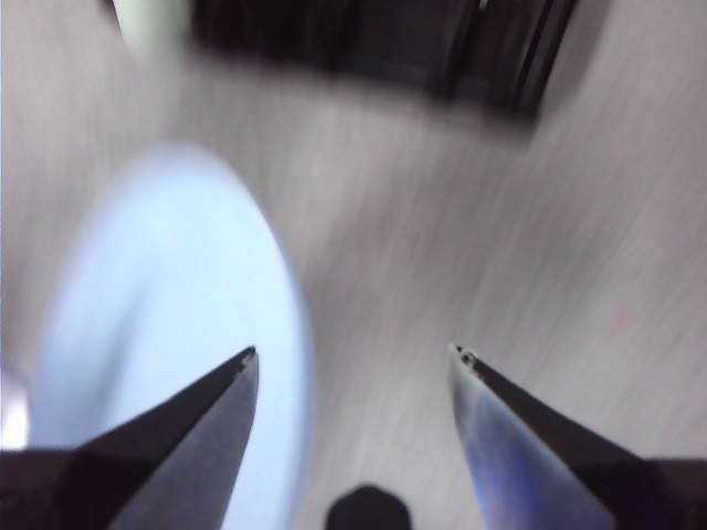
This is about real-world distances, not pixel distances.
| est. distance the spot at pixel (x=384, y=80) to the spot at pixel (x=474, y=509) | 0.346 metres. |
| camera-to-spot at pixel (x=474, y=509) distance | 0.367 metres. |
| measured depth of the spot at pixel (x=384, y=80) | 0.421 metres. |
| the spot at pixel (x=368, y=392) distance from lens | 0.404 metres. |
